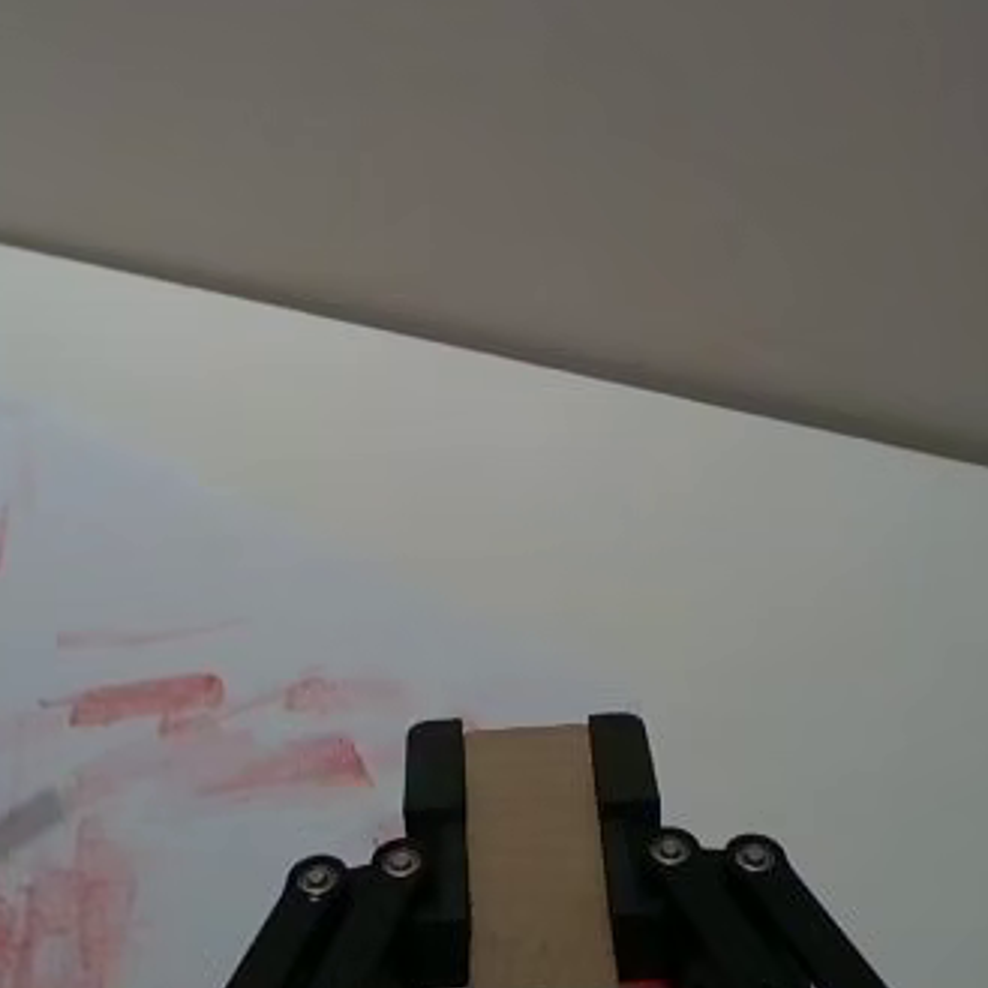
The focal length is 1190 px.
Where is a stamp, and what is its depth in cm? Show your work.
Position in the image: (542, 851)
Endpoints: (469, 866), (601, 858)
Span in the image = √((601 - 469)² + (866 - 858)²) = 132 px
Physical span ≈ 1.6 cm
Distance from the camera = focal length · physical span / span in the image = 1190 · 1.6 / 132 = 14.4 cm
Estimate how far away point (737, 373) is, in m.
0.43
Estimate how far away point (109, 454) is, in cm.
41.4
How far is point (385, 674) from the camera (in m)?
0.33
